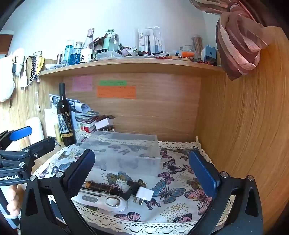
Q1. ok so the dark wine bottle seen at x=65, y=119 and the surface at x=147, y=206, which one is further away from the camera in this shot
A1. The dark wine bottle seen at x=65, y=119 is the farther one.

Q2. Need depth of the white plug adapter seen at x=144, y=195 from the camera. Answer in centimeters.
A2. 21.5cm from the camera.

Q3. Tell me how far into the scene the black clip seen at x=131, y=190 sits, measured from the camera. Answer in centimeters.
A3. Its depth is about 24.2cm.

